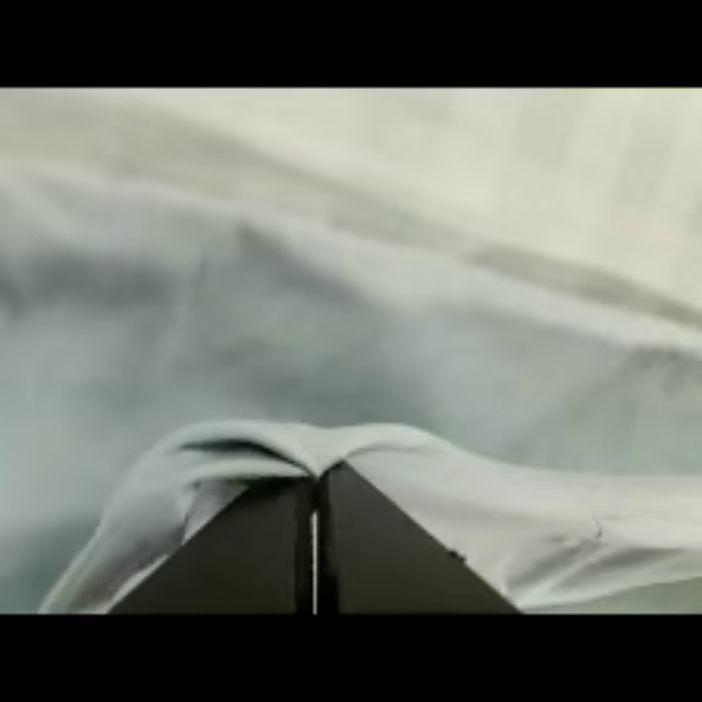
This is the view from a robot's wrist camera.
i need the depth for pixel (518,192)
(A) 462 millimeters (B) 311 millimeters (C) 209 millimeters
(B) 311 millimeters
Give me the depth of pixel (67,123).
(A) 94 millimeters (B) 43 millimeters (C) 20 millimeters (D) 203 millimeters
(D) 203 millimeters
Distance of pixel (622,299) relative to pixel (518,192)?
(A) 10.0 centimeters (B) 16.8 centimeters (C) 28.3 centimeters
(A) 10.0 centimeters
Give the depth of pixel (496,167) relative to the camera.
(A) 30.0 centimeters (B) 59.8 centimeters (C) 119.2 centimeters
(A) 30.0 centimeters
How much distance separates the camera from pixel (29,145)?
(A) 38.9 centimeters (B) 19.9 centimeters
(B) 19.9 centimeters
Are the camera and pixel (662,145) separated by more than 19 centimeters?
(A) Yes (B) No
(A) Yes
